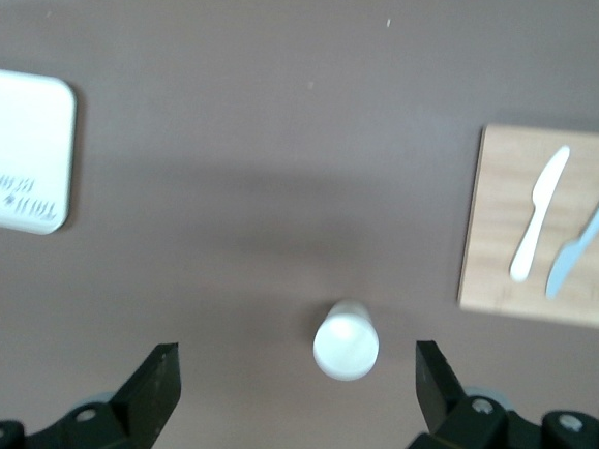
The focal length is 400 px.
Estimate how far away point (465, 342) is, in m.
0.54
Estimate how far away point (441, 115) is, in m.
0.52
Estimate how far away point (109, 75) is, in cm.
55.4
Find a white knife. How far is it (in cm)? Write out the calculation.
Position in the image: (545, 185)
Edge pixels: (514, 280), (559, 149)
Apparent size = √((559 - 514)² + (280 - 149)²) = 139 px
True size ≈ 17.5 cm
Distance = focal length × true size / apparent size = 400 × 17.5 / 139 = 50.4 cm
